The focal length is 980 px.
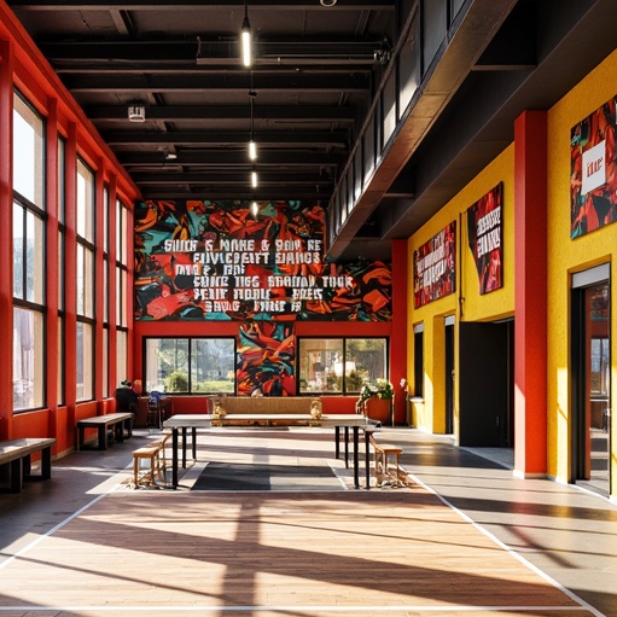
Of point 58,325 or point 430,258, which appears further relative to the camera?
point 430,258

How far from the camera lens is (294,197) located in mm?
23461

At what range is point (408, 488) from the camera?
10.9 metres

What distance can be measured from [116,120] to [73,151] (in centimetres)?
91

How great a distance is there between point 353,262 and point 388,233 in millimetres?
3309

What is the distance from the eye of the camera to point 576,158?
33.5 ft

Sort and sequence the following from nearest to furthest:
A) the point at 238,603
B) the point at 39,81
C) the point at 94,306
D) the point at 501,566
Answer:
the point at 238,603 → the point at 501,566 → the point at 39,81 → the point at 94,306

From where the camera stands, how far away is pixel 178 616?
5296 millimetres

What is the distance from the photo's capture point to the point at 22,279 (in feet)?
42.8

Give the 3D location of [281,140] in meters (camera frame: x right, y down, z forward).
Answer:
(-0.49, -3.03, 17.58)

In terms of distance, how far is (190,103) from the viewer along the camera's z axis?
1625cm

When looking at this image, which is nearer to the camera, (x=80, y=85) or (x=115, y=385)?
(x=80, y=85)

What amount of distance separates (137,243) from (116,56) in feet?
36.8

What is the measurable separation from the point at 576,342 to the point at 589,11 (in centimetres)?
400

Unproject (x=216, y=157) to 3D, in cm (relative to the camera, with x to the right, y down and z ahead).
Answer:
(-185, -304, 1959)

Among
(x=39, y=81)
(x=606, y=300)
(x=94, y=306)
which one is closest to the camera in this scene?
(x=606, y=300)

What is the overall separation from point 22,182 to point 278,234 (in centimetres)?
1138

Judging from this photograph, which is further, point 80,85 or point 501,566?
point 80,85

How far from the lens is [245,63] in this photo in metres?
10.0

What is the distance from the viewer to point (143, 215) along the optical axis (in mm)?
23865

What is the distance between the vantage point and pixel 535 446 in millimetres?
11482

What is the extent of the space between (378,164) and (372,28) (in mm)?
1711

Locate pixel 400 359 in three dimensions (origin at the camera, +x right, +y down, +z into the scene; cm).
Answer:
(217, 120, 2346)
